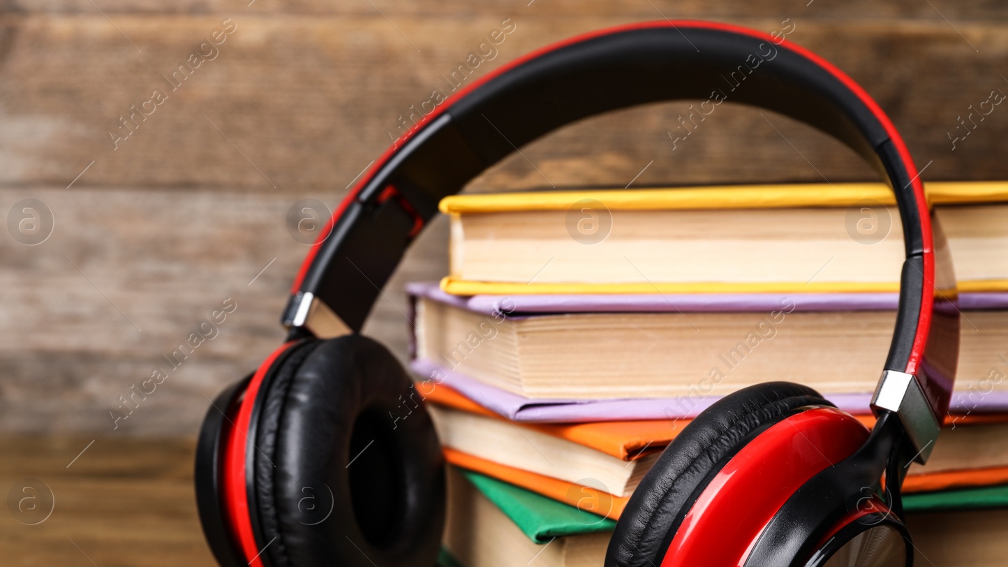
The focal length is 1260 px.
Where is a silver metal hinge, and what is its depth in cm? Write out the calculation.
Position in the image: (909, 410)
Edges: (884, 371), (933, 449)
Size in the image = √((933 − 884)² + (449 − 371)²) = 92 px
Actual size ≈ 2.0 cm
Distance = focal length × actual size ÷ size in the image = 1260 × 2.0 ÷ 92 = 27.4 cm
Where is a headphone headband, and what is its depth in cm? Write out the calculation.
Position in the image: (613, 88)
Edges: (384, 155), (925, 200)
Size in the image = √((925 − 384)² + (200 − 155)²) = 543 px
Actual size ≈ 14.4 cm
Distance = focal length × actual size ÷ size in the image = 1260 × 14.4 ÷ 543 = 33.4 cm
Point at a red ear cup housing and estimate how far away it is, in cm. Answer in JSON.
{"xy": [750, 550], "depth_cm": 25.7}
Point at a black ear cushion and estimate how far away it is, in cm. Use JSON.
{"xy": [347, 484], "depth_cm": 30.7}
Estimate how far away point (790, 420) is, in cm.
26.4
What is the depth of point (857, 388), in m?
0.331
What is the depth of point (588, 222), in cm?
32.4
